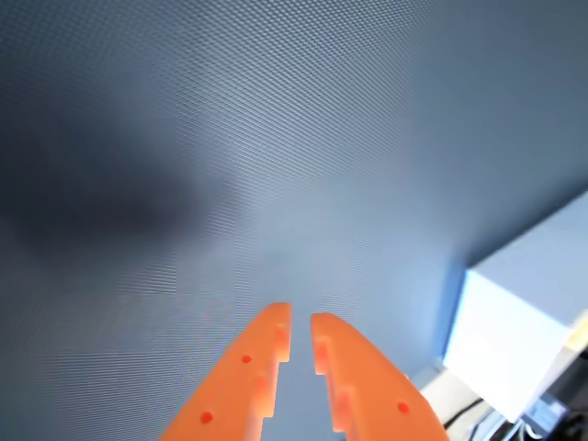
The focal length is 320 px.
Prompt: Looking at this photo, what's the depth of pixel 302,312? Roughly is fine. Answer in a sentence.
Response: That's 220 mm.

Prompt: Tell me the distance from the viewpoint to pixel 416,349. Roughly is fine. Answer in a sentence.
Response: Its depth is about 339 mm.

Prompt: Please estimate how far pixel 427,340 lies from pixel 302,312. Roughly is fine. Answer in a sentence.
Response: My estimate is 193 mm.

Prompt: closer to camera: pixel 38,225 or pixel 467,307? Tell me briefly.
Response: Pixel 38,225.

